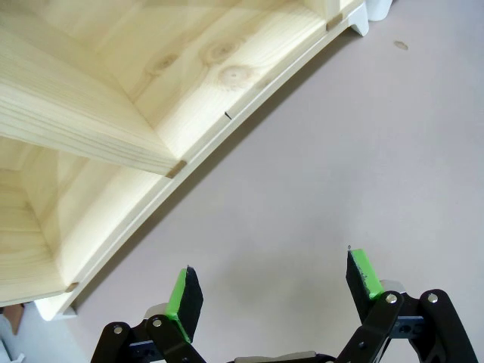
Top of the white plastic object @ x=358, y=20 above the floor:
5.1 cm
